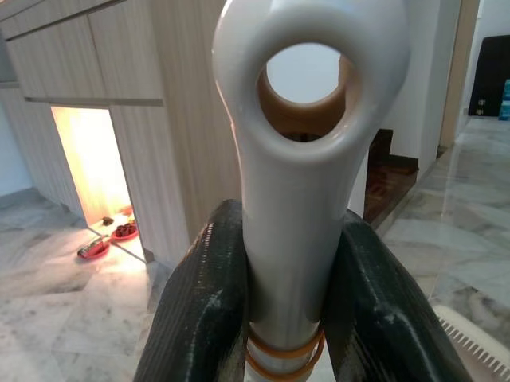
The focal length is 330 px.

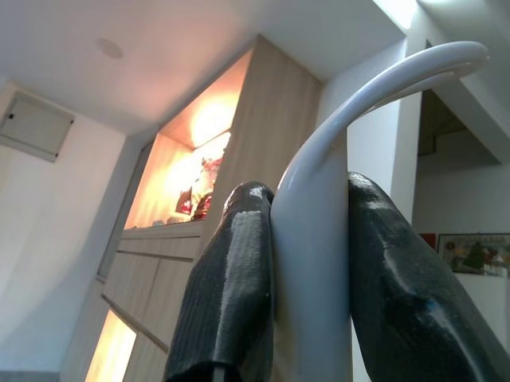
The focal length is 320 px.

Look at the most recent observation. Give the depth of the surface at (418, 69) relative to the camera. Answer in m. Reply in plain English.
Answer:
About 0.067 metres.
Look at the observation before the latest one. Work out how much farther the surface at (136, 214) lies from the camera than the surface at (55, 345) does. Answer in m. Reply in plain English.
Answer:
The surface at (136, 214) is 0.298 metres farther back.
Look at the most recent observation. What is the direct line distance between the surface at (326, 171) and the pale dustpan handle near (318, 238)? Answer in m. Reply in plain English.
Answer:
I'd say 0.015 metres.
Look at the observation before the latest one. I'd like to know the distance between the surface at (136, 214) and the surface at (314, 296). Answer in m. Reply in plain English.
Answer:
Around 1.365 metres, point to point.
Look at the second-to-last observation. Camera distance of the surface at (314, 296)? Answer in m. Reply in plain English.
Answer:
I'd say 0.075 metres.
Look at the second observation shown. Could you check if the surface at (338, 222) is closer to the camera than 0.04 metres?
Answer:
no
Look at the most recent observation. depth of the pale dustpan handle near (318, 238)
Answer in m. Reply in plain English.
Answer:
The depth is 0.074 metres.
